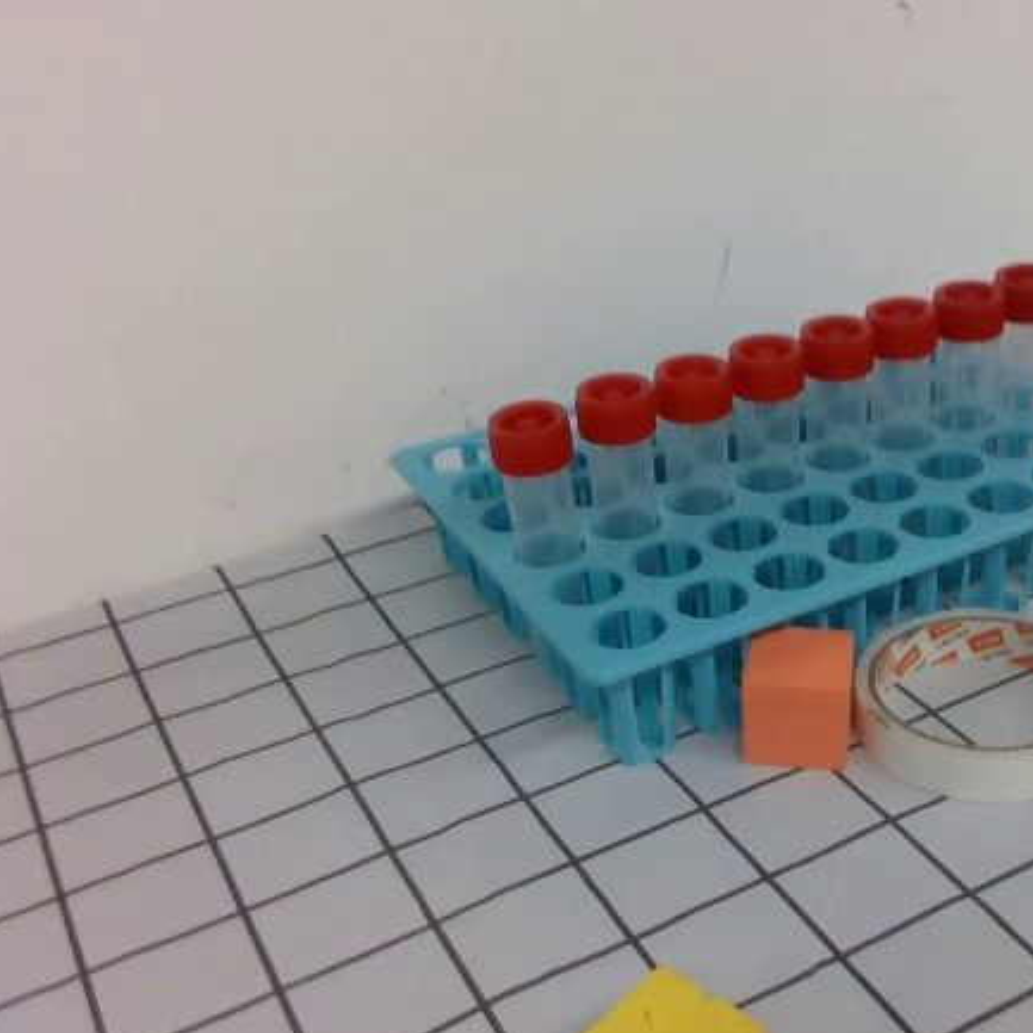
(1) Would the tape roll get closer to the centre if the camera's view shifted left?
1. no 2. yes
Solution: 1.
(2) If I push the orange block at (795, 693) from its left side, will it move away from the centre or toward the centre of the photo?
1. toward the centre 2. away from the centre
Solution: 2.
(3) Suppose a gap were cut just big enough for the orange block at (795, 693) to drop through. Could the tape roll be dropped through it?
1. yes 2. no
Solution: 2.
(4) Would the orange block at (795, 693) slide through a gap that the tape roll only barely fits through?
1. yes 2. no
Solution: 1.
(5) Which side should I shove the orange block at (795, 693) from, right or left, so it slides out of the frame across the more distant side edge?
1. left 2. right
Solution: 2.
